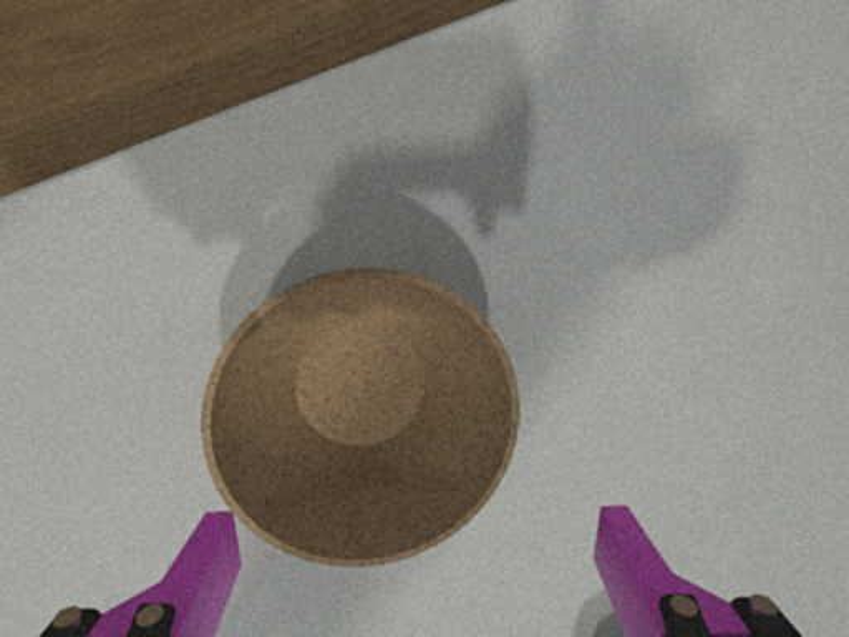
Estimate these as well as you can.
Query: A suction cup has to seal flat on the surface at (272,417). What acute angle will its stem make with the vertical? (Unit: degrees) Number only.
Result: 56
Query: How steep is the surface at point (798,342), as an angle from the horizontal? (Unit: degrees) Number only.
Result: 0
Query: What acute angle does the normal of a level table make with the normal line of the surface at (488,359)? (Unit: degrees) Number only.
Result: 69
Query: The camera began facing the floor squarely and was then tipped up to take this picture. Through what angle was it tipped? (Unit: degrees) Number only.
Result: 15
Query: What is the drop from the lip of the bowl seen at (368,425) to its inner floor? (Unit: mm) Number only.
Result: 48
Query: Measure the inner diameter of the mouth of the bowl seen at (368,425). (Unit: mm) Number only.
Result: 114
